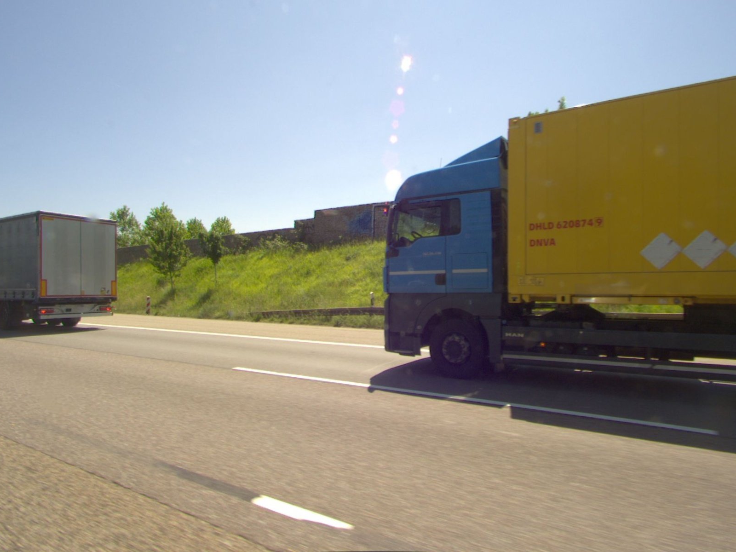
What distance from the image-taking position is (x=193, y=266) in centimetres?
3642

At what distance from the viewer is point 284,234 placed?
33.9m

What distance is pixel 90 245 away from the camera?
53.5 ft

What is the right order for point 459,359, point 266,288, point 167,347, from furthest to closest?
point 266,288 > point 167,347 > point 459,359

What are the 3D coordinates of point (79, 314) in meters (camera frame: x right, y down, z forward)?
(-10.21, 1.30, 16.03)

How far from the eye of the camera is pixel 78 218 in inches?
631

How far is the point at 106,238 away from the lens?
55.0ft

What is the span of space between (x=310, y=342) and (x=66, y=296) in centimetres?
920

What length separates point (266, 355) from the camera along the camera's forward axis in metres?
10.1

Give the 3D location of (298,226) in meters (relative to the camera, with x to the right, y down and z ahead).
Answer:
(-5.05, -3.49, 32.99)

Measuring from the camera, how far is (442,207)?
9136mm

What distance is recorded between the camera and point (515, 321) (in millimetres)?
7400

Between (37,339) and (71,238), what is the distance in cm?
396

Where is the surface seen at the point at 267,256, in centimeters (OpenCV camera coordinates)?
(-720, -135, 3233)

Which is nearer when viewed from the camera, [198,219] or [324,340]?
[324,340]

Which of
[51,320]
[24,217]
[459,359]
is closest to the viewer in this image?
[459,359]

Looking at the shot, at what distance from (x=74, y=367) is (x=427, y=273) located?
6883 mm

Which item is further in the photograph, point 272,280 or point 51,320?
point 272,280

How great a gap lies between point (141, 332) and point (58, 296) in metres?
2.98

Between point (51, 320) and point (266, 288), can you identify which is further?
point (266, 288)

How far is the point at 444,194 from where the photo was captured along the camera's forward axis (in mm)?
7582

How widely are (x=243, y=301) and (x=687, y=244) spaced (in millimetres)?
24071

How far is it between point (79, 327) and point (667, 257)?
19.4m
